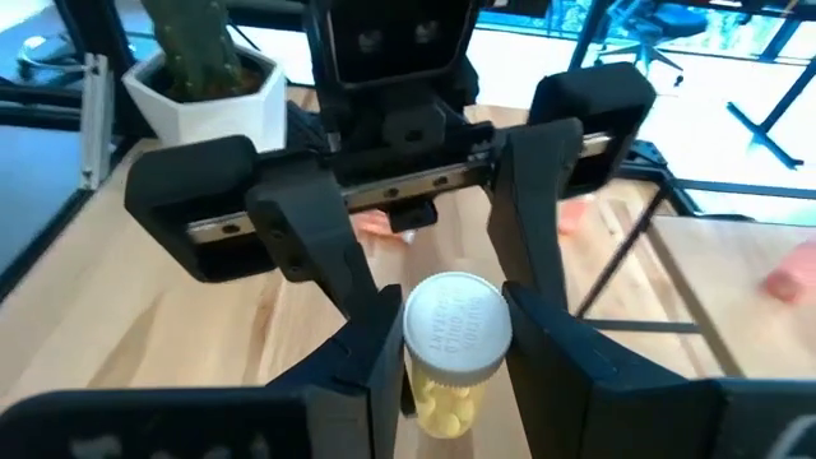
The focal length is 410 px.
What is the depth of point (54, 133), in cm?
52.5
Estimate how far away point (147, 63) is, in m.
0.395
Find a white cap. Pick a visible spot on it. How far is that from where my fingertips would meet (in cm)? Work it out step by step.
Where the fingertips would meet: at (456, 300), depth ≈ 10.9 cm
White cap: at (457, 332), depth ≈ 9.2 cm
Forward = object depth - fingertip depth = 9.2 - 10.9 = -1.7 cm
Right of the fingertips ≈ -0.1 cm
Down from the fingertips ≈ 0.4 cm
Total distance = √(forward² + right² + down²) = √((-1.7)² + (-0.1)² + 0.4²) = 1.7 cm
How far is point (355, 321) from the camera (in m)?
0.082
